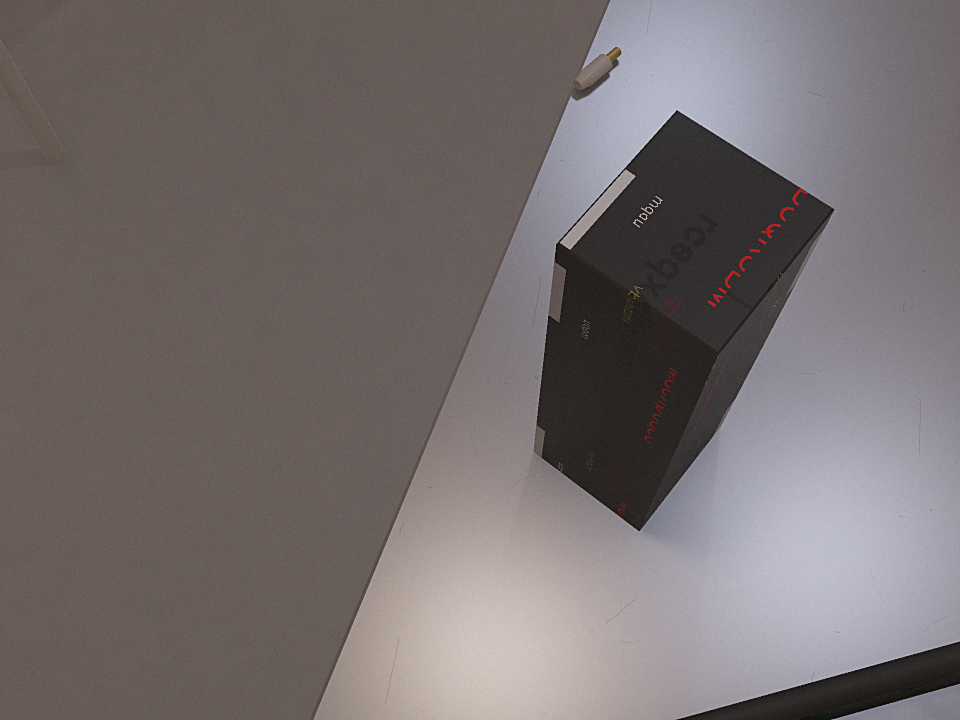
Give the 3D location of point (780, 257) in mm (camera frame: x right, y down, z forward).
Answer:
(97, -33, 370)

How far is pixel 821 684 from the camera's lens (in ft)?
1.384

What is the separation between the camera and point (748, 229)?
37.4 cm

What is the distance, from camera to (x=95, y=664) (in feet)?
4.290

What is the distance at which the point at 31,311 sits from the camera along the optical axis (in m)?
1.492

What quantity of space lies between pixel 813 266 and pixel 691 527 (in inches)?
6.24

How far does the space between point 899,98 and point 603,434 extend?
305 mm

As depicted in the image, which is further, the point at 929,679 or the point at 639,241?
the point at 929,679

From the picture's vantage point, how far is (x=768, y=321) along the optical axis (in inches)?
16.84

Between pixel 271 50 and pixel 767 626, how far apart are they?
134.7cm

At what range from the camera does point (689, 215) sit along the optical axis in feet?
1.235

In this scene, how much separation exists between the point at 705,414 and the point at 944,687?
17.7 centimetres

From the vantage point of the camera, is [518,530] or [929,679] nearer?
[929,679]

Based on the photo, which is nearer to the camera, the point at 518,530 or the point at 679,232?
the point at 679,232

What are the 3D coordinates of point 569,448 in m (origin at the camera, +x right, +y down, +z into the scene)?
(0.040, 0.040, 0.517)

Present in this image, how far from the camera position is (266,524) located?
137.4cm

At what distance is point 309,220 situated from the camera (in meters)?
1.546
